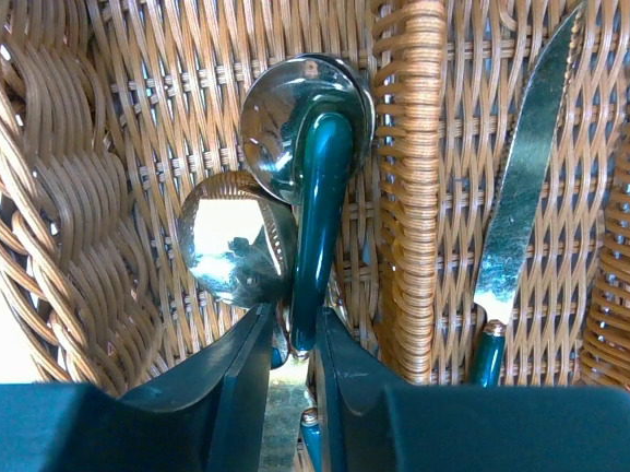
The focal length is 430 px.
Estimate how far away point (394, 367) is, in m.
0.13
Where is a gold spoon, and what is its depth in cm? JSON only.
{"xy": [274, 118], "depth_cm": 12.8}
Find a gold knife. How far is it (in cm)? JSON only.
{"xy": [526, 174], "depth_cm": 15.0}
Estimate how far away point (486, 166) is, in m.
0.15
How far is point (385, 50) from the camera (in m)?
0.12
